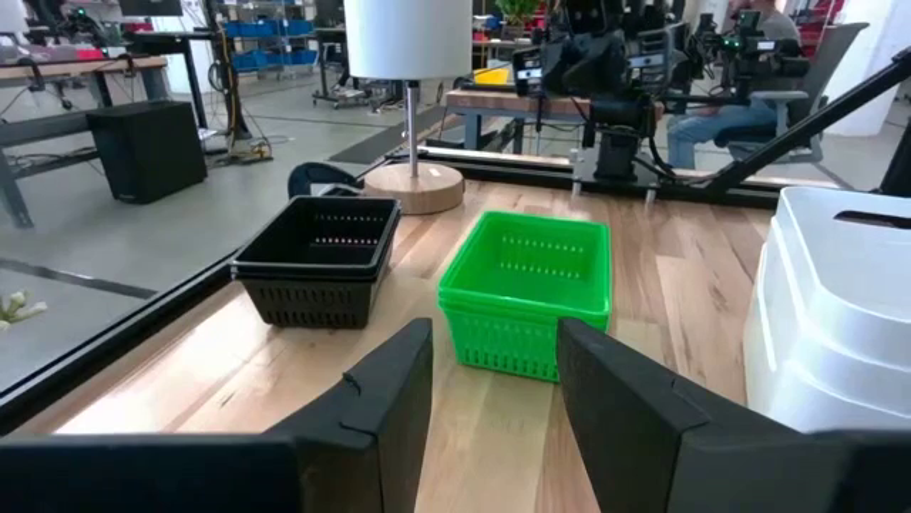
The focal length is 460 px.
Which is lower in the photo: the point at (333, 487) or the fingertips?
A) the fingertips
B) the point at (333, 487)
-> B) the point at (333, 487)
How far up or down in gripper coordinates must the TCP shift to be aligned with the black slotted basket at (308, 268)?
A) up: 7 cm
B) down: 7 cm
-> B) down: 7 cm
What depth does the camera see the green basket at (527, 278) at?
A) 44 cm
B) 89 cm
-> A) 44 cm
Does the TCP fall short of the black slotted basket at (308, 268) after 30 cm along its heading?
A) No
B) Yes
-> A) No
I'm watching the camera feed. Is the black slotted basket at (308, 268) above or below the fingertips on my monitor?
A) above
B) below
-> A) above
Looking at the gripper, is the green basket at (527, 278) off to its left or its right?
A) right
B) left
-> A) right
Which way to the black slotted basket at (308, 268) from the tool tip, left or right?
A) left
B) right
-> A) left
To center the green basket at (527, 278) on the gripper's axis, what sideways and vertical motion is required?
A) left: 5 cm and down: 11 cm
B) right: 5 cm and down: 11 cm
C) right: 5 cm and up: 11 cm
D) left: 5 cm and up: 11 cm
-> B) right: 5 cm and down: 11 cm
